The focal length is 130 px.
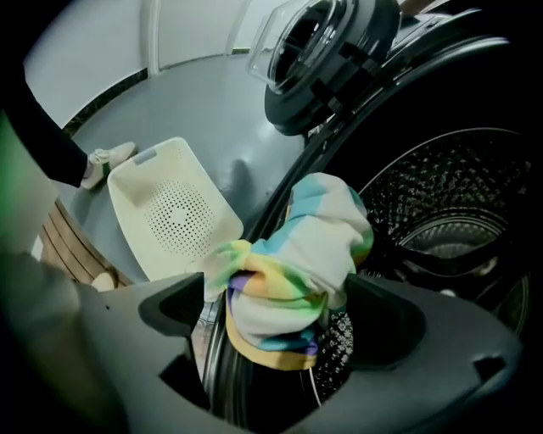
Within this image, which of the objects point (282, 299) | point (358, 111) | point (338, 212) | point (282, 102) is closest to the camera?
point (282, 299)

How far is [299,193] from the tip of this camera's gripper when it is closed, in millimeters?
77

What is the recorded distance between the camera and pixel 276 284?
0.07 meters

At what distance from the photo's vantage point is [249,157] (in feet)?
1.85

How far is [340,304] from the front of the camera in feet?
0.23

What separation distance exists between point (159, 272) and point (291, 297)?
1.185 ft

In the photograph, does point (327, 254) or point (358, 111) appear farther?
point (358, 111)

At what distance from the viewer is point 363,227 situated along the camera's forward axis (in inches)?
3.55

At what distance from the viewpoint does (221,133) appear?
542 millimetres

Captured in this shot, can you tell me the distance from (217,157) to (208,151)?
0.05 meters

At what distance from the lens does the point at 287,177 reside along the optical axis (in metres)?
0.25

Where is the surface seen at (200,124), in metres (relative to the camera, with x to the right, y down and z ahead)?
(-0.350, -0.442, 0.510)

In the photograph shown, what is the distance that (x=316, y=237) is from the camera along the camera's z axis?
3.24 inches

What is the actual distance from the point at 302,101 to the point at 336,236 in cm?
25.5

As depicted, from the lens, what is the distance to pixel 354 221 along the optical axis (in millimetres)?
89

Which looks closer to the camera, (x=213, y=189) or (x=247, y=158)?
(x=213, y=189)

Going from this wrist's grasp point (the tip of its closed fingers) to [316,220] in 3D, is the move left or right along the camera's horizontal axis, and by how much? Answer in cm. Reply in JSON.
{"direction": "right", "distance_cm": 4.0}

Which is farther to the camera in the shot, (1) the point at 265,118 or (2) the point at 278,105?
(1) the point at 265,118

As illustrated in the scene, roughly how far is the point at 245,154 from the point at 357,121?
51.9 centimetres

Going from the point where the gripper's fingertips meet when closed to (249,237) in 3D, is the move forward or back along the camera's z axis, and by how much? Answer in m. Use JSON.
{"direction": "forward", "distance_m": 0.150}

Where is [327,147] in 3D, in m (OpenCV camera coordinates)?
(0.088, -0.104, 0.180)

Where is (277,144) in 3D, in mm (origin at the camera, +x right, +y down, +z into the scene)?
(36, -389, 670)

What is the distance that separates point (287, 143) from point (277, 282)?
31.12 inches

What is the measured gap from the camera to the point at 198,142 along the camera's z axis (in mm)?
483

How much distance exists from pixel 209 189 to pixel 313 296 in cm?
34.8

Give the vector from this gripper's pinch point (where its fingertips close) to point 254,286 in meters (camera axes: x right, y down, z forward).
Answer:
(-0.003, -0.010, -0.037)

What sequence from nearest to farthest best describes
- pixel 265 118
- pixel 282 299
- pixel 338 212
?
1. pixel 282 299
2. pixel 338 212
3. pixel 265 118
